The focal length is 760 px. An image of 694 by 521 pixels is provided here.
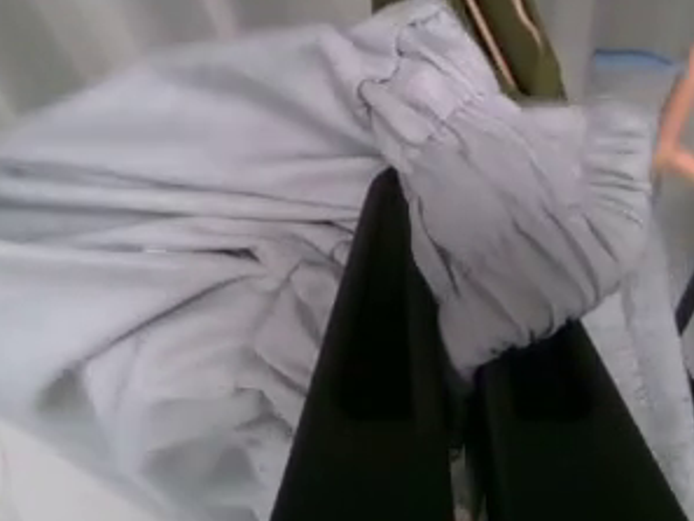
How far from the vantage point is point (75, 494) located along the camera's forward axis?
4.284ft

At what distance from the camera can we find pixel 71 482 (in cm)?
130.8

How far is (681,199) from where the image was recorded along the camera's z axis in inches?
52.94

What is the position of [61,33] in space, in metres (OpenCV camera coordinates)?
(-0.487, -0.389, 1.281)

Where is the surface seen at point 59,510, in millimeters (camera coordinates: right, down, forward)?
(-477, 415, 1302)

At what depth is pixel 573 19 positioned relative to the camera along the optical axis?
4.351 ft

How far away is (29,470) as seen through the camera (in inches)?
52.84

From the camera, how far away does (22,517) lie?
51.43 inches

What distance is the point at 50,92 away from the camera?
134.1 cm

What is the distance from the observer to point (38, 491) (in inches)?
52.01

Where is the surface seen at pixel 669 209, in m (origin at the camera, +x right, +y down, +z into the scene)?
(0.575, -0.092, 1.327)

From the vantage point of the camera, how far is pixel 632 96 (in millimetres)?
1472
